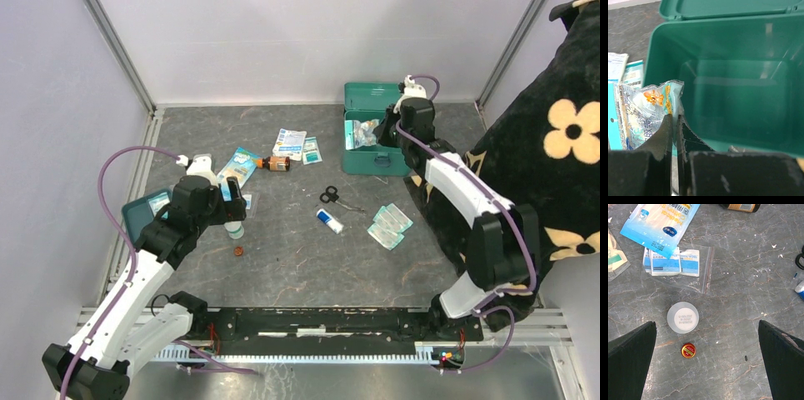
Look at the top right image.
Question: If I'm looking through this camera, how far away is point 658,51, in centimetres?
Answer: 26.0 cm

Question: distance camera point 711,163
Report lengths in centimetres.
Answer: 3.3 cm

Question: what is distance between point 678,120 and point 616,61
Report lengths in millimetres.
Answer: 324 mm

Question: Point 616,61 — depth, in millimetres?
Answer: 374 mm

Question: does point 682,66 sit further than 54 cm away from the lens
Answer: no

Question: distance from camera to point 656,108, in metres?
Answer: 0.142 m

